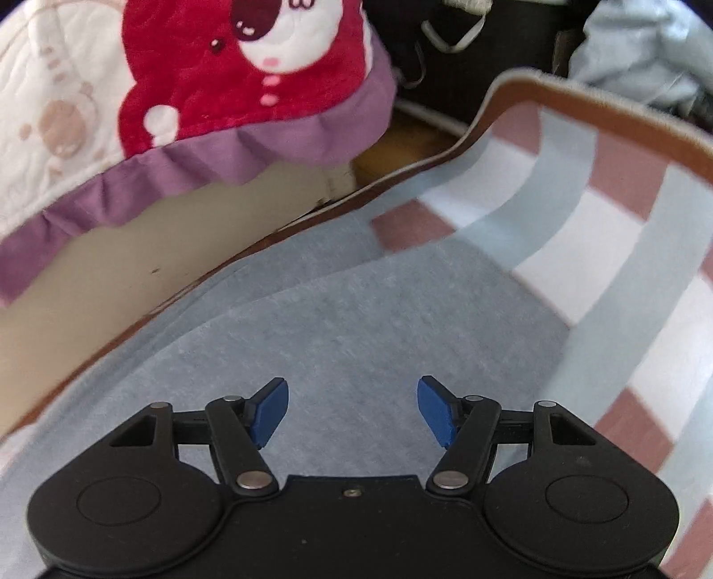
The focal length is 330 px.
Prompt: As seen in the photo, which lies farther from the camera: the spot at (458, 539) or the purple frill at (187, 165)? Reply in plain English.
Response: Checking the spot at (458, 539) against the purple frill at (187, 165), the farther from the camera turns out to be the purple frill at (187, 165).

Prompt: Is the spot at (441, 156) or the spot at (344, 82) the nearer one? Reply in plain English.
Response: Between the spot at (441, 156) and the spot at (344, 82), the one closer to the camera is the spot at (344, 82).

Prompt: How far apart are the checked blanket at (624, 250) and the spot at (458, 539) in real space, point to point, in m? Reply in plain English.
Response: The estimated distance from the spot at (458, 539) to the checked blanket at (624, 250) is 0.273 meters.

Prompt: Tell me how far it is between the spot at (441, 156) and the grey-blue garment at (365, 312). Give it in m. Reply in plain English.
Response: A straight line from the spot at (441, 156) to the grey-blue garment at (365, 312) would be 0.220 meters long.

Prompt: What depth does the camera see the grey-blue garment at (365, 312) at, in m? Reply in plain English.
Response: Looking through the camera, the grey-blue garment at (365, 312) is about 0.246 meters away.

Prompt: In the actual world, the spot at (339, 295) is how far from the purple frill at (187, 165), in m? Reply in plain English.
Response: Measured point to point, the spot at (339, 295) and the purple frill at (187, 165) are 0.159 meters apart.

Prompt: Is the checked blanket at (624, 250) further back in the scene than the spot at (550, 564)?
Response: yes

